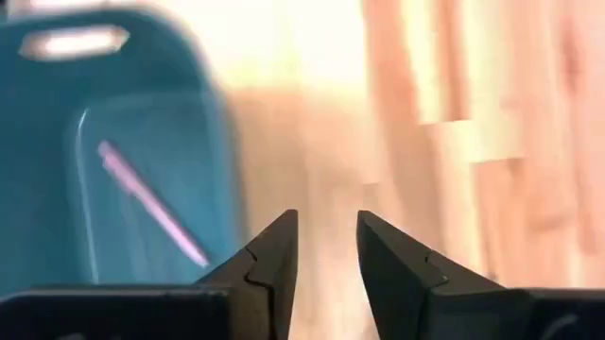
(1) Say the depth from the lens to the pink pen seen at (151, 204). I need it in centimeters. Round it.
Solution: About 28 centimeters
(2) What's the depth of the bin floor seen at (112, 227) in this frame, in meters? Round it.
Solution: About 0.28 meters
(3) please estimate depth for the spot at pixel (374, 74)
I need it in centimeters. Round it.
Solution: About 28 centimeters
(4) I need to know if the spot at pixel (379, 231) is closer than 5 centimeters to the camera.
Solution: Nope
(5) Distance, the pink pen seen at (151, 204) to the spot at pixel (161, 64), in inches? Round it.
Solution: About 5 inches
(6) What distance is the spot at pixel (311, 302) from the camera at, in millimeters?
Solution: About 286 millimeters
